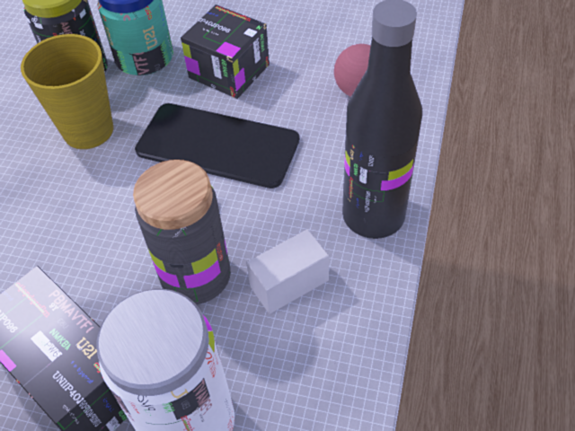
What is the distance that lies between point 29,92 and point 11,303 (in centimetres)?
32.8

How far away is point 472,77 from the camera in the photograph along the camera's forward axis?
6.095ft

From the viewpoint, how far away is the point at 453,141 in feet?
5.667

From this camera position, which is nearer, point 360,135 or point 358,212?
point 360,135

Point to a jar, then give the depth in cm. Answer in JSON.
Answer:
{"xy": [182, 229], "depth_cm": 52.1}

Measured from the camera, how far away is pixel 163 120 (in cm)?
73.4

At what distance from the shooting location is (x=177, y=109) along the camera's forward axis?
2.438ft

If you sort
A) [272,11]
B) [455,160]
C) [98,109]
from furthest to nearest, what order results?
[455,160] > [272,11] > [98,109]

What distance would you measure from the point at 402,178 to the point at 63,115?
13.13 inches

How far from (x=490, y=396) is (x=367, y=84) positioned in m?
0.990

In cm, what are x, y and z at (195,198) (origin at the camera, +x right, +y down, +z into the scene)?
(-6.8, -1.2, 51.7)

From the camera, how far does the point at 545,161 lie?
1679 millimetres

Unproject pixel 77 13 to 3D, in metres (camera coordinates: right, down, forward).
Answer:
(-0.214, -0.206, 0.710)

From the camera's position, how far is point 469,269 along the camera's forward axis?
1.508 m

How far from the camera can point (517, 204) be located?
160.6 cm

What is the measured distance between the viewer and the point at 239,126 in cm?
72.5

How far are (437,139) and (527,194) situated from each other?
3.263 feet

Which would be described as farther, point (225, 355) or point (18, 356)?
point (225, 355)

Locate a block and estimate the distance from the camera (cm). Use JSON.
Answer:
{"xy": [288, 270], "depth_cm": 57.9}
